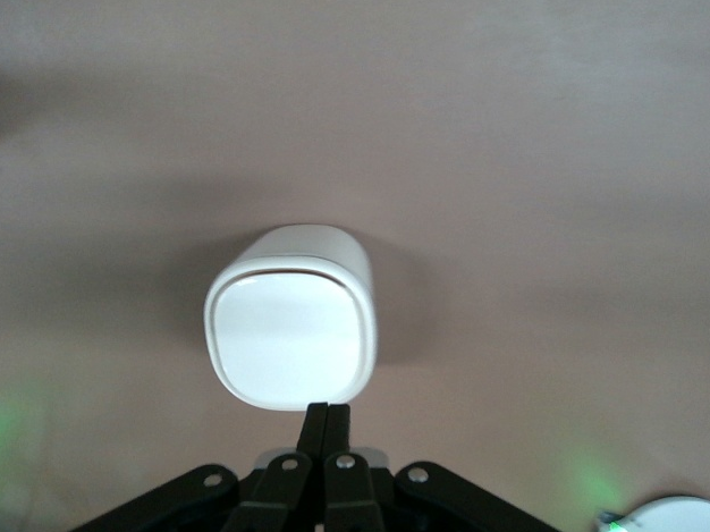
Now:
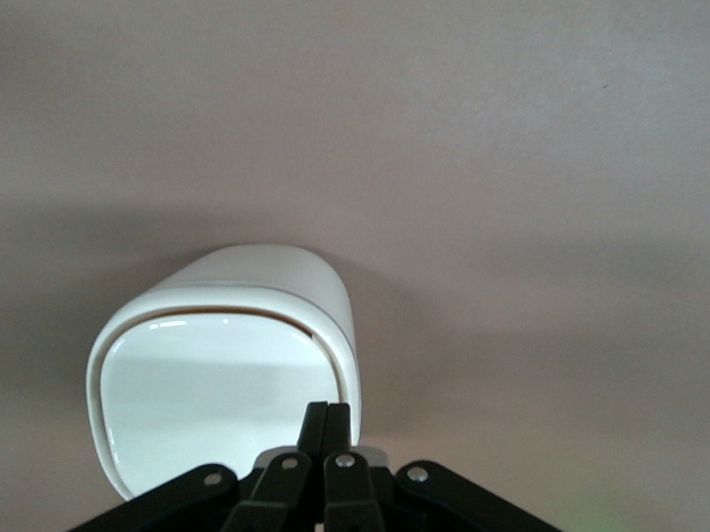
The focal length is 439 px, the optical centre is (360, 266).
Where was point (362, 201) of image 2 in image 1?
[378, 190]
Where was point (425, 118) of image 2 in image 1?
[424, 127]
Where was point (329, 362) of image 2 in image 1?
[356, 306]
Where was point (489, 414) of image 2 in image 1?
[481, 350]
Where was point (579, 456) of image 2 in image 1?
[553, 383]
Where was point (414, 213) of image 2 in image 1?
[418, 198]
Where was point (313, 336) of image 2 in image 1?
[344, 288]
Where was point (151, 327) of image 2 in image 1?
[243, 284]
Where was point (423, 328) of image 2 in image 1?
[427, 285]
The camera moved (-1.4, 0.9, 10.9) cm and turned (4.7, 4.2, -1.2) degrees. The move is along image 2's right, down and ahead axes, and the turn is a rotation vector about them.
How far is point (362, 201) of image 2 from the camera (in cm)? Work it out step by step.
In image 1: (378, 190)
Lens distortion: small
With the camera's turn undone = (378, 190) rotated by (-4.7, -4.2, 1.2) degrees = (347, 227)
Parallax in y = 227 - 201 = 26 px
Pixels from centre = 227 - 266 = -39 px
Depth = (focal length * move down - pixels from centre * move ahead) / parallax = (439 * 0.9 - (-39) * 10.9) / 26 = (395.1 - (-425.1)) / 26 = 820.2 / 26 = 31.5 cm
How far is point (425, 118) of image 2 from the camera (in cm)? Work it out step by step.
In image 1: (424, 127)
Lens distortion: small
With the camera's turn undone = (424, 127) rotated by (-4.7, -4.2, 1.2) degrees = (393, 168)
Parallax in y = 168 - 118 = 50 px
Pixels from centre = 168 - 266 = -98 px
Depth = (focal length * move down - pixels from centre * move ahead) / parallax = (439 * 0.9 - (-98) * 10.9) / 50 = (395.1 - (-1068.2)) / 50 = 1463.3 / 50 = 29.3 cm
